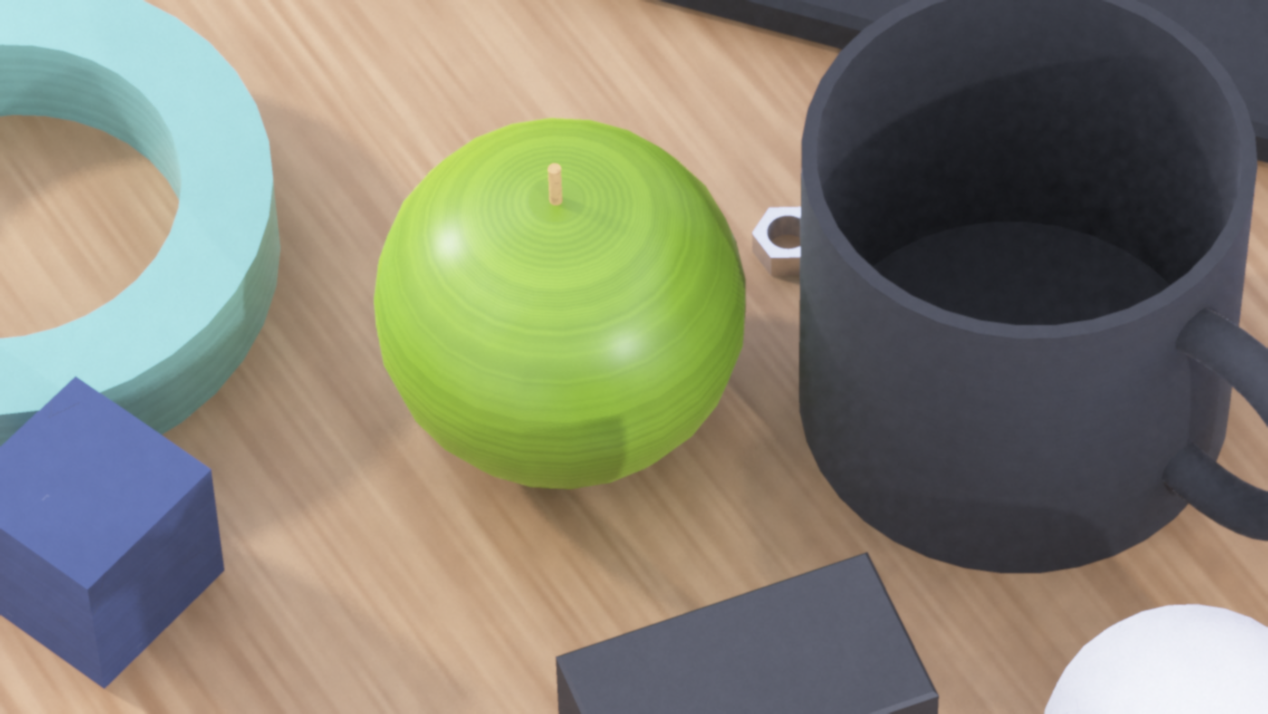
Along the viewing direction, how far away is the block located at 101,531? 113.9 centimetres
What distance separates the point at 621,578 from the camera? 117.4 centimetres
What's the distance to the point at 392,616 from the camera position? 117.0 centimetres
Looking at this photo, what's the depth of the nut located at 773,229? 122.0 centimetres
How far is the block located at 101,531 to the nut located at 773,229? 16.6 centimetres
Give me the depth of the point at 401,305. 115.2 centimetres
